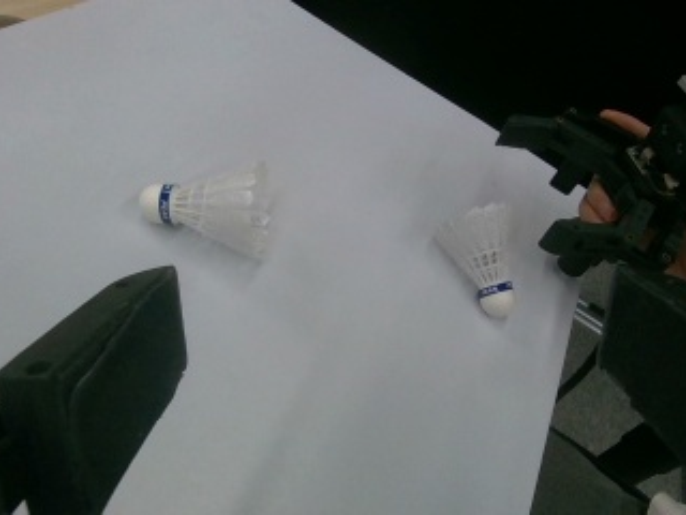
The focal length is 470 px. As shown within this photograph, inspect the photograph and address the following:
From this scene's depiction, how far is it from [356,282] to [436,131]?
21.0 cm

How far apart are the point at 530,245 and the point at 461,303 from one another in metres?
0.110

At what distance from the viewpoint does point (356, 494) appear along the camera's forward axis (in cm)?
25.1

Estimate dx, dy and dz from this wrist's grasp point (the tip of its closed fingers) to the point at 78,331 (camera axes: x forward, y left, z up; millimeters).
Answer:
(-48, 48, -3)

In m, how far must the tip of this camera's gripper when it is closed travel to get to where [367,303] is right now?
0.210

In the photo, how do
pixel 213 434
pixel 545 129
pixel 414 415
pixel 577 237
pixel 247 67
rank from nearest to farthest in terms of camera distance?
pixel 213 434, pixel 577 237, pixel 414 415, pixel 545 129, pixel 247 67

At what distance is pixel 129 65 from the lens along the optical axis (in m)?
0.377

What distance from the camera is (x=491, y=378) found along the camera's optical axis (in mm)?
321

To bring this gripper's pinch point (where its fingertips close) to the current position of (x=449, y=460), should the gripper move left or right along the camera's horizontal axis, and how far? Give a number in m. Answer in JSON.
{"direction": "right", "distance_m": 0.054}

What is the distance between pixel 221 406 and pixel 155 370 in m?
0.189

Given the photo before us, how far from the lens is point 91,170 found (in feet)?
1.018

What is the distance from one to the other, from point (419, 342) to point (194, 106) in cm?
25.6

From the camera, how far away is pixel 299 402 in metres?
0.269

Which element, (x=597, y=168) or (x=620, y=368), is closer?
(x=620, y=368)

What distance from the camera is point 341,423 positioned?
270 millimetres

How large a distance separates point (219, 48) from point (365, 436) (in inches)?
14.08

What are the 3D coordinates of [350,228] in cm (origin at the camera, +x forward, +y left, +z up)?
(35.5, -0.6, 2.2)

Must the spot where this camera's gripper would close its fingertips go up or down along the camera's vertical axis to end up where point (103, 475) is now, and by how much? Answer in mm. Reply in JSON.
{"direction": "down", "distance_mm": 23}

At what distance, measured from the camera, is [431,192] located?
409 mm

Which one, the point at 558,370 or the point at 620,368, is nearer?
the point at 620,368

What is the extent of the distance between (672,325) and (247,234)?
0.772 feet

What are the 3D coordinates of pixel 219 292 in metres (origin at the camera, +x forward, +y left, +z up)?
(0.292, 0.077, -0.022)

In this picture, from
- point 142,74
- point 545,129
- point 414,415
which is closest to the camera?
point 414,415

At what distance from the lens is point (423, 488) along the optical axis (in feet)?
0.869

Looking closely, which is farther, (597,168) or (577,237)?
(597,168)

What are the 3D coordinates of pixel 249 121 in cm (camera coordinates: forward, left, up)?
(38.5, 7.7, 11.3)

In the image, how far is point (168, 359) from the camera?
0.083m
